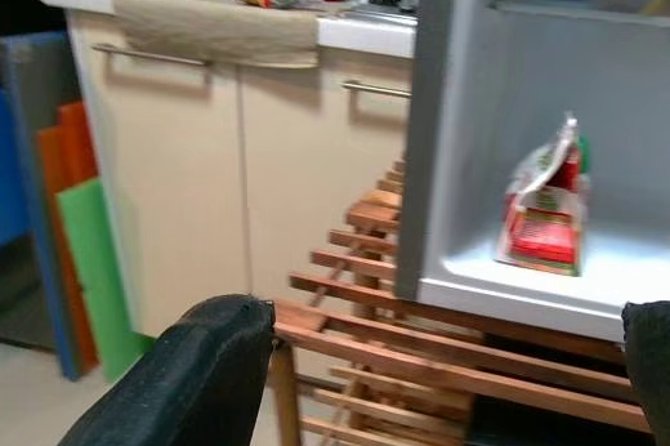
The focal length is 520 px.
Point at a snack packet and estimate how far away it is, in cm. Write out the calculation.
Pixel: (545, 205)
Opposite edges: (538, 269), (553, 137)
Span in pixels = sqrt((553 - 538)**2 + (269 - 137)**2) = 133 px
True span ~ 10.3 cm
Depth = focal length * true span / span in pixels = 520 * 10.3 / 133 = 40.3 cm
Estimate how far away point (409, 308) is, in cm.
42.5
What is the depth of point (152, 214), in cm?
99.7
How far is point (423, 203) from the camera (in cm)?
37.8
